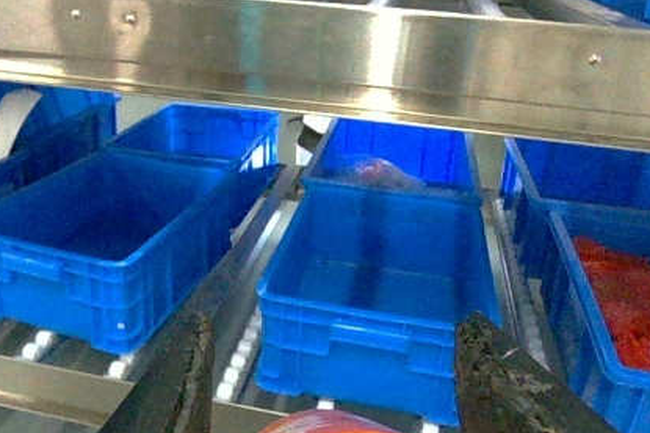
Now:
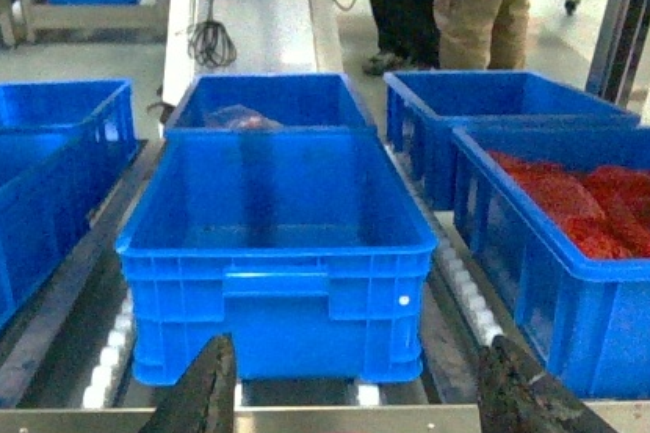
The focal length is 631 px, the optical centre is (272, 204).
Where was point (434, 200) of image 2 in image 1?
[526, 266]
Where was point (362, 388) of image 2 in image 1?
[426, 425]
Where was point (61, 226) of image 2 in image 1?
[211, 244]
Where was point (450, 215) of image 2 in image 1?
[538, 283]
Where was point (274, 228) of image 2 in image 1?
[381, 270]
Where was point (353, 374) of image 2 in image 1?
[420, 413]
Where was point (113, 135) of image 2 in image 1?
[258, 163]
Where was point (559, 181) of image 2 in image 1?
[640, 275]
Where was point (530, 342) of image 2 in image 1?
hidden
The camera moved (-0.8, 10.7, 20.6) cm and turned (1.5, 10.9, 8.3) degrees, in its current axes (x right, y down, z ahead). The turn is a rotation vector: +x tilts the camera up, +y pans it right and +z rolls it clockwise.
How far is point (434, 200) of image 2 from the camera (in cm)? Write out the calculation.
Match in image 1: (526, 266)
Lens distortion: small
With the camera's turn undone = (526, 266) rotated by (-1.5, -10.9, -8.3) degrees = (403, 252)
Disparity in y = 252 - 200 = 52 px
Pixels from centre = 252 - 204 = 48 px
Depth = (focal length * move down - pixels from centre * move ahead) / disparity = (631 * 10.7 - 48 * 20.6) / 52 = (6751.7 - 988.8) / 52 = 5762.9 / 52 = 110.8 cm
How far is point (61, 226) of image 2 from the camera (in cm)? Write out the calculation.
Match in image 1: (211, 244)
Lens distortion: small
With the camera's turn undone = (211, 244) rotated by (-1.5, -10.9, -8.3) degrees = (94, 280)
Disparity in y = 280 - 226 = 54 px
Pixels from centre = 280 - 204 = 76 px
Depth = (focal length * move down - pixels from centre * move ahead) / disparity = (631 * 10.7 - 76 * 20.6) / 54 = (6751.7 - 1565.6) / 54 = 5186.1 / 54 = 96.0 cm
